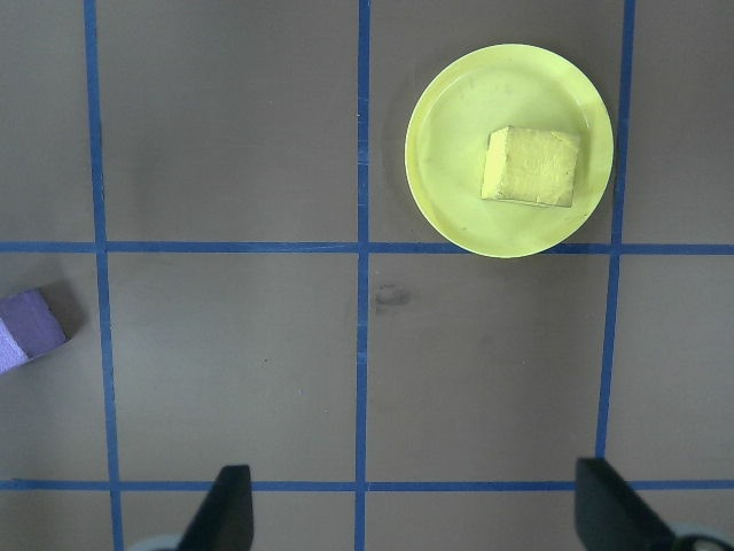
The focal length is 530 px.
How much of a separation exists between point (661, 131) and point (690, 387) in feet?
0.819

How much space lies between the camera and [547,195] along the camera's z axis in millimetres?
431

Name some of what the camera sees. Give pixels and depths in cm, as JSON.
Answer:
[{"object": "yellow plate", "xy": [447, 155], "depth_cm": 48.3}, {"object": "yellow block", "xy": [530, 167], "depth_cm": 42.8}]

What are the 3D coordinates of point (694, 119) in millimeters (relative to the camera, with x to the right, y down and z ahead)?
(296, -142, 485)

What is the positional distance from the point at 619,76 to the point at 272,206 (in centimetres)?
33.7

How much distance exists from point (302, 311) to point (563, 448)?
29.3 cm

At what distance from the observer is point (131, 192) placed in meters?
0.487

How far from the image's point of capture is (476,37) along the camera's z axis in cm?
47.2

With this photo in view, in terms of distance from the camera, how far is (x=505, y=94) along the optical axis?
477mm

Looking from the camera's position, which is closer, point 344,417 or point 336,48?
point 336,48

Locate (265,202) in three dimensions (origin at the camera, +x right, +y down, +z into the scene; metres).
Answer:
(-0.098, -0.067, 0.490)

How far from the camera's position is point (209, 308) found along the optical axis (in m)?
0.504

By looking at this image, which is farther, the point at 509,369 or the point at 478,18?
the point at 509,369

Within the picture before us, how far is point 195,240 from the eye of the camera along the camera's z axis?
49.5 cm

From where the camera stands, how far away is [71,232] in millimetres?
492

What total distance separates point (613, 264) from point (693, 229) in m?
0.082

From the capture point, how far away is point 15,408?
1.691 ft
